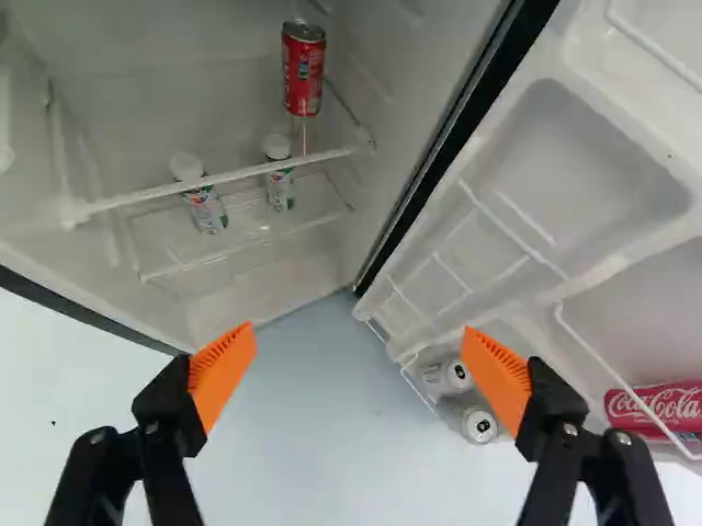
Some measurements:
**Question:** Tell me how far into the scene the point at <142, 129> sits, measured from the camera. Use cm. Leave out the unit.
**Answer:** 45.2

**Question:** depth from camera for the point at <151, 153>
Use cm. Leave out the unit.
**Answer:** 49.0

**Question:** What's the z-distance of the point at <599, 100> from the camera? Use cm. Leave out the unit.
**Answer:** 16.1

